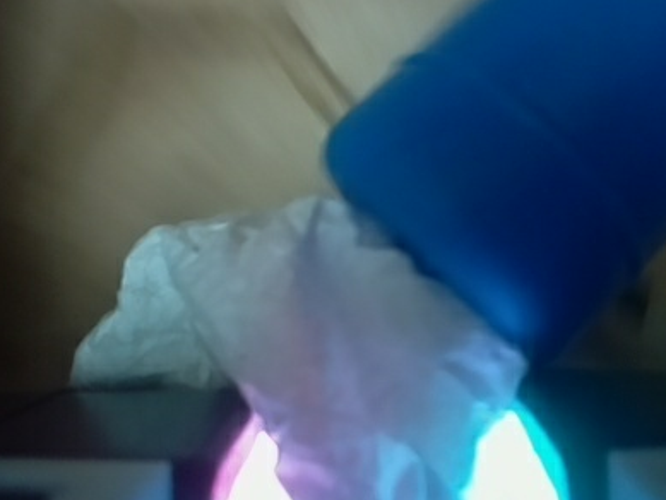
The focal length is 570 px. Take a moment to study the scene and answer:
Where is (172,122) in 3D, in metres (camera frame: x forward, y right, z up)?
(0.112, -0.032, 0.025)

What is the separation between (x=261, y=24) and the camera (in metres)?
0.104

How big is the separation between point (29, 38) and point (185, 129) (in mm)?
34

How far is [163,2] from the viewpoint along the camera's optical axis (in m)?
0.104

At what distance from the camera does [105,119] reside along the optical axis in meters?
0.114

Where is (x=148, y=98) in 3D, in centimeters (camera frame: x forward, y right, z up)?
(11.1, -3.7, 3.0)

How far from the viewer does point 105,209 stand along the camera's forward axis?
0.120 m

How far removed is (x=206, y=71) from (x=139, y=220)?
34mm

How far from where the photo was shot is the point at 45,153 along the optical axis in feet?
0.385

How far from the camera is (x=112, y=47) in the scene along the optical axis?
10.8cm

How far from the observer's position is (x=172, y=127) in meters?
0.112

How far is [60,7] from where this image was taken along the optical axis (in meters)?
0.105

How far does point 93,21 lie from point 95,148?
0.082ft

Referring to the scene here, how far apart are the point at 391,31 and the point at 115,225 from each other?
0.226 feet

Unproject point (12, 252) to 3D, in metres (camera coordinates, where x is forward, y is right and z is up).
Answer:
(0.124, -0.070, -0.001)

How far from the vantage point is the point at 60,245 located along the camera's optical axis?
4.87 inches
